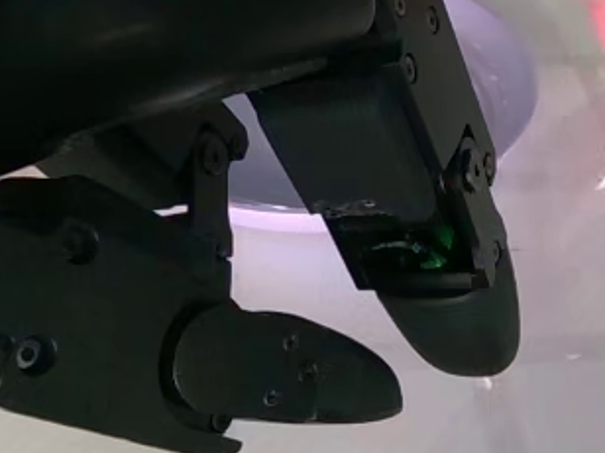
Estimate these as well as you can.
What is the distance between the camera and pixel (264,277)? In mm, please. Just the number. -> 285
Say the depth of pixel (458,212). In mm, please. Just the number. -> 128
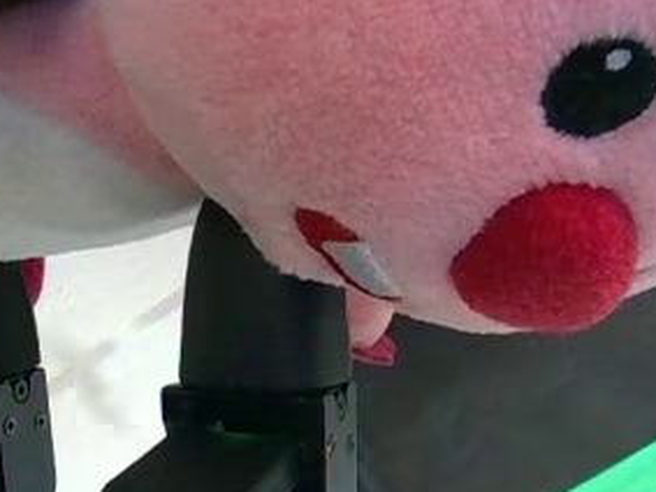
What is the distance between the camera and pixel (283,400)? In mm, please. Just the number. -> 121
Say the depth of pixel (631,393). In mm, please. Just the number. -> 825
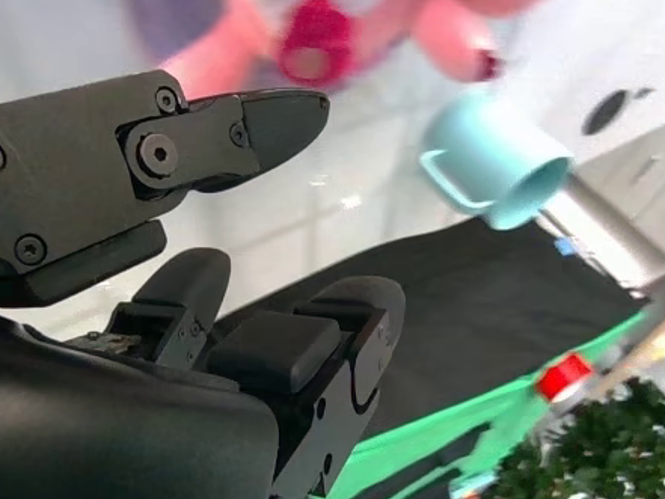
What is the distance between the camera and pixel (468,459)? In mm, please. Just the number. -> 1242
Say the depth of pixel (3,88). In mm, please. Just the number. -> 283
